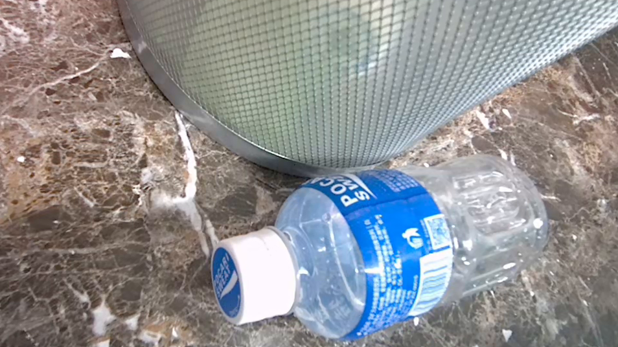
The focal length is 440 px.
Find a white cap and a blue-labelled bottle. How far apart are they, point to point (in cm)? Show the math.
White cap: at (252, 259), depth ≈ 15.7 cm
Blue-labelled bottle: at (382, 243), depth ≈ 16.1 cm
Gap across the image ≈ 4.8 cm
Depth gap = 16.1 - 15.7 = 0.4 cm
Distance = sqrt(gap across the image^2 + depth gap^2) = sqrt(4.8^2 + 0.4^2) = 4.8 cm
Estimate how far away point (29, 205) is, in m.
0.180
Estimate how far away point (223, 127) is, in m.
0.214
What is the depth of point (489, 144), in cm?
31.8
